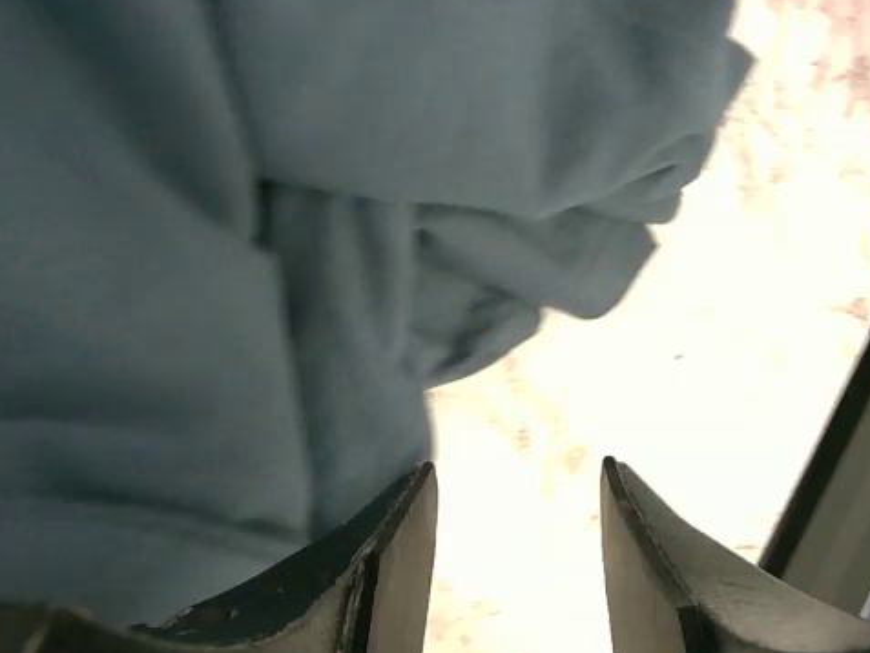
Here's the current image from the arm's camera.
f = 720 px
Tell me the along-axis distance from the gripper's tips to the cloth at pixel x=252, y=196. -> 0.056m.
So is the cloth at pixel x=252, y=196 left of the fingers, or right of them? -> Left.
